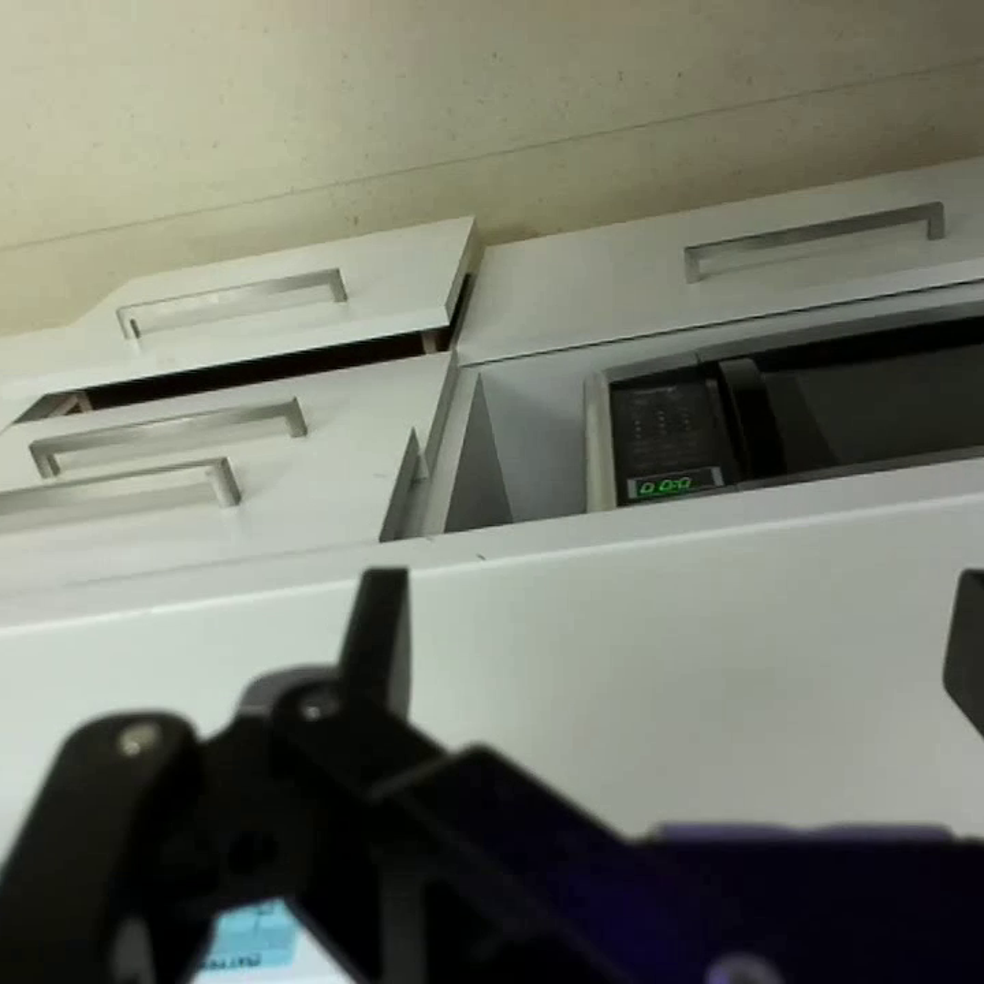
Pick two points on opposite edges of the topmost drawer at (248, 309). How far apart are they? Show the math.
Real size ≈ 46.0 cm
Edge pixels: (62, 344), (468, 270)
Apparent size = sqrt((468 - 62)^2 + (344 - 270)^2) = 413 px
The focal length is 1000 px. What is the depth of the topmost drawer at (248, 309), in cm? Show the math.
Distance from the camera = focal length * real size / apparent size = 1000 * 46.0 / 413 = 111.4 cm
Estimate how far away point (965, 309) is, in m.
0.91
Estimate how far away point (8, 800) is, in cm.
66.0
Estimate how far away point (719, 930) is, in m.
0.07
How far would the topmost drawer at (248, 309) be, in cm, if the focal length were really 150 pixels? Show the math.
Distance from the camera = focal length * real size / apparent size = 150 * 46.0 / 413 = 16.7 cm
